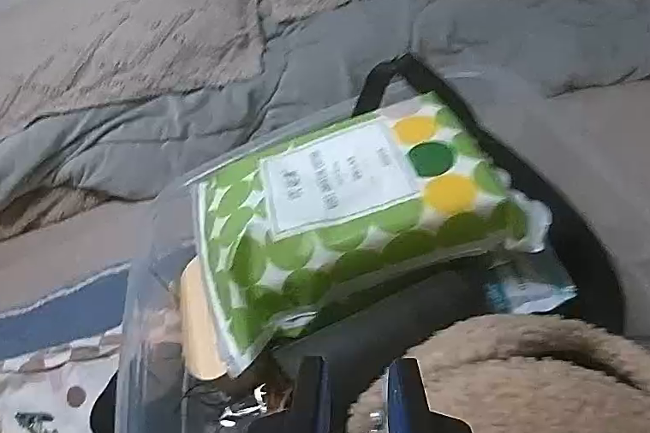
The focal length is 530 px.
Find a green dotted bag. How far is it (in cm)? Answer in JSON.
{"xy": [319, 216], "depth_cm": 25.8}
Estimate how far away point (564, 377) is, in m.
0.176
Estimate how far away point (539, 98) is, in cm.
29.6
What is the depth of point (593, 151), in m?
0.252
